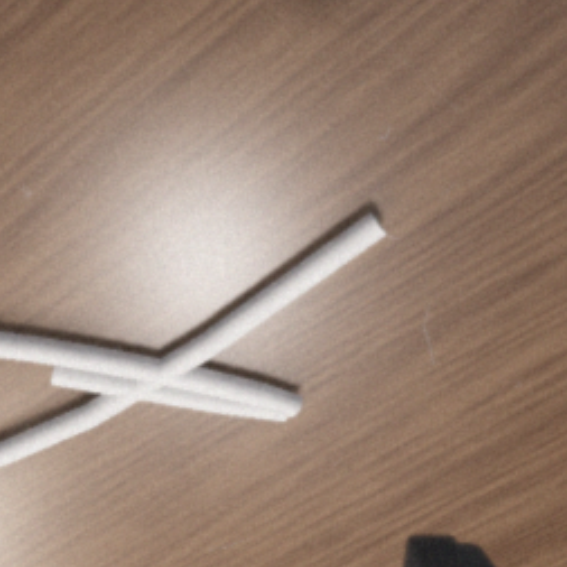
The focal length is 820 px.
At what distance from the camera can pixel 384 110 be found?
0.20 meters

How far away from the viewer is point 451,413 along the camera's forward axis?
24.2 centimetres

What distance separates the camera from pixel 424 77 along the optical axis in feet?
0.64

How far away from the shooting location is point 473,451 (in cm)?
25.0

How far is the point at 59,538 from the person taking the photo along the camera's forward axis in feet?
0.81

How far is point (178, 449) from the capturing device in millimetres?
237

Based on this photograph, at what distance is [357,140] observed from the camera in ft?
0.66

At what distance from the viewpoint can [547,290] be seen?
227 millimetres
